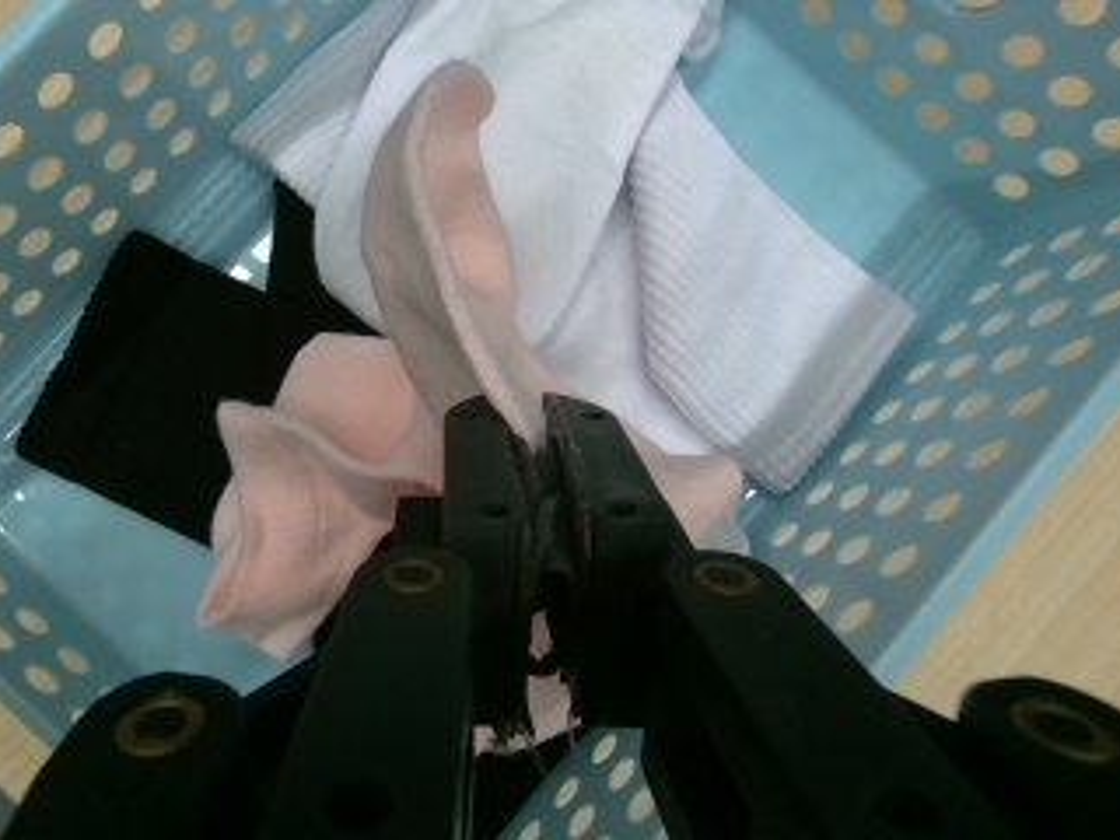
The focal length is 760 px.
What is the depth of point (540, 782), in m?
0.212
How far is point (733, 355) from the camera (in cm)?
21.7
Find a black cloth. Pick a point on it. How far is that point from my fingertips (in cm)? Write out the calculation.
Where the fingertips would meet: pixel (527, 463), depth ≈ 11.2 cm
Black cloth: pixel (187, 341), depth ≈ 21.4 cm
Forward = object depth - fingertip depth = 21.4 - 11.2 = 10.2 cm
Right of the fingertips ≈ -8.6 cm
Down from the fingertips ≈ -2.9 cm
Total distance = sqrt(forward^2 + right^2 + down^2) = sqrt(10.2^2 + (-8.6)^2 + (-2.9)^2) = 13.7 cm
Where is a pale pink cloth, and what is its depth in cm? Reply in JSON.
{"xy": [337, 449], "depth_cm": 18.2}
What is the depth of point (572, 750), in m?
0.213
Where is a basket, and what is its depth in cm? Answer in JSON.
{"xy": [1002, 113], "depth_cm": 20.2}
